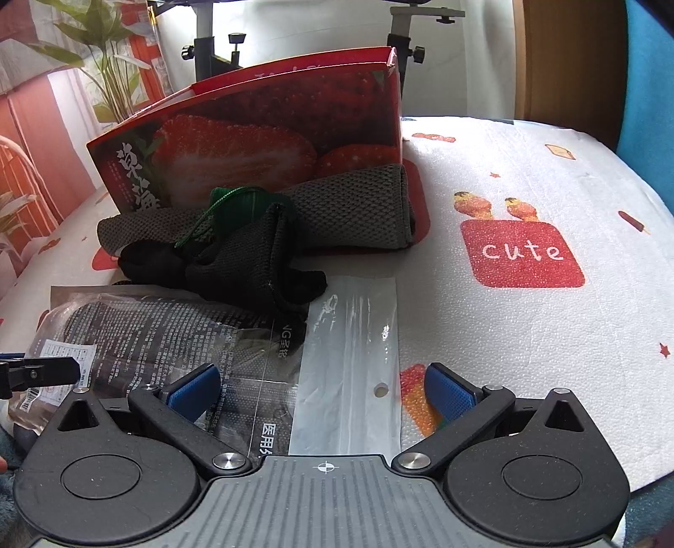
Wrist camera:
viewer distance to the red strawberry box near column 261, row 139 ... 20.7 centimeters
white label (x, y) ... column 78, row 359
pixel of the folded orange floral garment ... Not found
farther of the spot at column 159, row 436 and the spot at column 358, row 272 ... The spot at column 358, row 272
